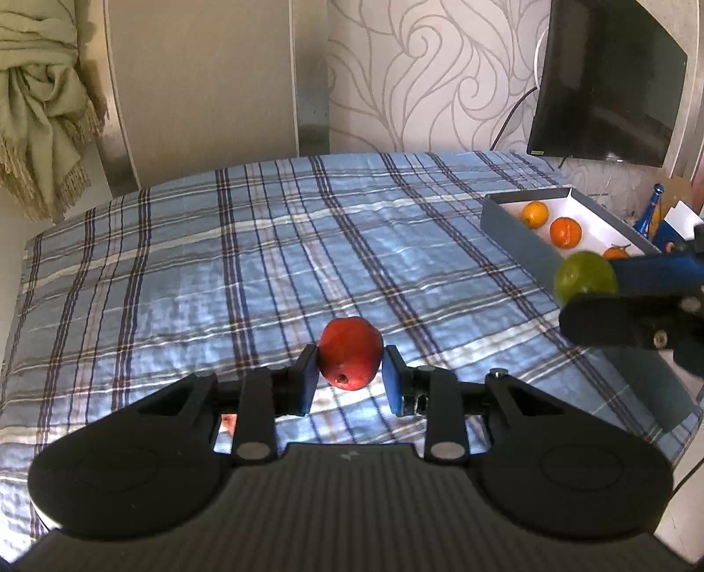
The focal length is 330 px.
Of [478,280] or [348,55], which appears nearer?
[478,280]

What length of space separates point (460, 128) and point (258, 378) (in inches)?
27.10

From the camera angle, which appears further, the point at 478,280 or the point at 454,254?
the point at 454,254

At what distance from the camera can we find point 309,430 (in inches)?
7.22

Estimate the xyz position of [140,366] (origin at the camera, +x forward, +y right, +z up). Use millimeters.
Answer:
(208, -162, -69)

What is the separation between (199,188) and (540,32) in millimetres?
778

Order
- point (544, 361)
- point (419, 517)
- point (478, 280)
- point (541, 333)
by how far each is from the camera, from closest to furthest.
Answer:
point (419, 517) → point (544, 361) → point (541, 333) → point (478, 280)

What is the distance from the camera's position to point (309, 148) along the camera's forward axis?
510 millimetres

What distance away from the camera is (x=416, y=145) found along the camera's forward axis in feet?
2.065

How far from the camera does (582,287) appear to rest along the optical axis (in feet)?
0.294

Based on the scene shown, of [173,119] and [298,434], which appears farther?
[173,119]

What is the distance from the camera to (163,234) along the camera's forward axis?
0.332 m

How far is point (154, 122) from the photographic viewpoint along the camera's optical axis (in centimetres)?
40.3

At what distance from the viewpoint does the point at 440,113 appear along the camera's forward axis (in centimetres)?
59.3

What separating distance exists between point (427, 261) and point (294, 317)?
134mm

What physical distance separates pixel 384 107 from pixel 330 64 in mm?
134

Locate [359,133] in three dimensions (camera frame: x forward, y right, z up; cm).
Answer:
(58.1, 1.5, 27.0)

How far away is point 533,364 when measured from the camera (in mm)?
212

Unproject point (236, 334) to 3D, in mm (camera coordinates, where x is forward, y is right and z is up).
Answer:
(237, -88, -44)

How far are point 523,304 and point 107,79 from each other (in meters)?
0.611

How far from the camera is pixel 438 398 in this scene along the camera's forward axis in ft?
0.272

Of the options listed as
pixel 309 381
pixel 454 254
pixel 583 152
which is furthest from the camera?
pixel 583 152

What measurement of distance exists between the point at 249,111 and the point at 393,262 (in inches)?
13.63
